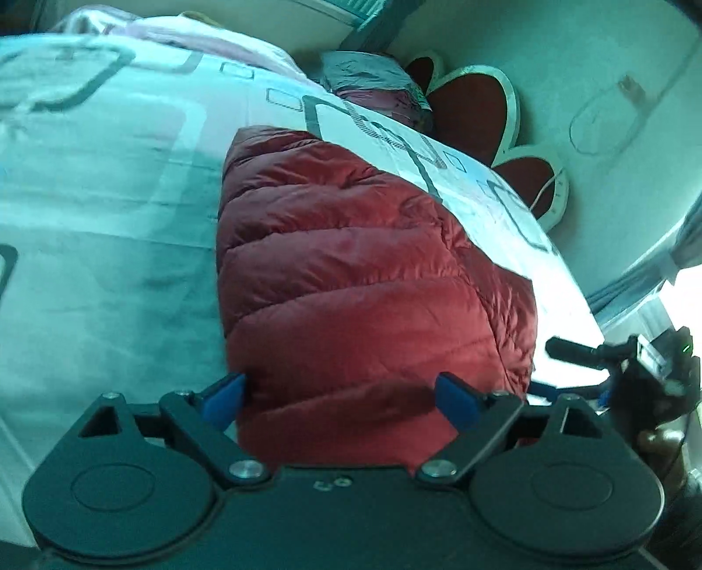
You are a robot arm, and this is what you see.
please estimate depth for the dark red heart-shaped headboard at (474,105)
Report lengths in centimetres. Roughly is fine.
119 cm or so.
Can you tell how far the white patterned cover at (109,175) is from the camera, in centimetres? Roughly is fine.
The white patterned cover at (109,175) sits about 21 cm away.
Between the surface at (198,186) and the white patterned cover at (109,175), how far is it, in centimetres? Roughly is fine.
Approximately 9 cm.
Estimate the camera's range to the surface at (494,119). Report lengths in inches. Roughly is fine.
The camera is 44 in from the surface at (494,119).
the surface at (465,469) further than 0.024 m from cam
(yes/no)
yes
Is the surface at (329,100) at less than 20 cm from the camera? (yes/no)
no
